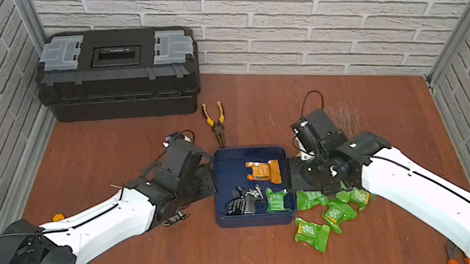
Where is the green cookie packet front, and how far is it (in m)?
(336, 213), 0.927 m
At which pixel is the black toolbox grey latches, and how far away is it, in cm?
(128, 72), 99.9 cm
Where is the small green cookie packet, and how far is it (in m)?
(276, 200), 0.942 m
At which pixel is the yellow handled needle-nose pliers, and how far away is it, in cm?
(218, 126), 110.3 cm
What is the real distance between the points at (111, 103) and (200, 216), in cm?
37.0
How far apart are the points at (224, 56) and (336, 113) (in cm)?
37.4
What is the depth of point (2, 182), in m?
0.984
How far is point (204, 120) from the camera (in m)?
1.112
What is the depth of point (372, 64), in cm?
124.5
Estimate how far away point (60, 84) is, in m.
0.989
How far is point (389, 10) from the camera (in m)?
1.091
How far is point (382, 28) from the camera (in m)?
1.138
